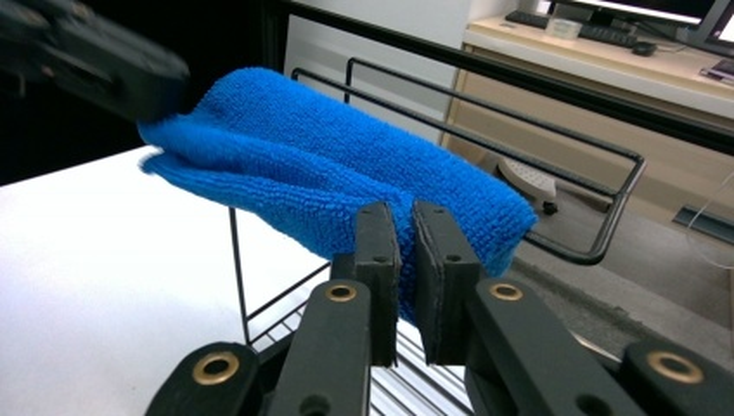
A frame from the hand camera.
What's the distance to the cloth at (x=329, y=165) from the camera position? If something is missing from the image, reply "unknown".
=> In camera coordinates, the cloth at (x=329, y=165) has a depth of 5 inches.
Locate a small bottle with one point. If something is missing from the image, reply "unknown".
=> unknown
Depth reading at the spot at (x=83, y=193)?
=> The photo places the spot at (x=83, y=193) at a depth of 20 inches.
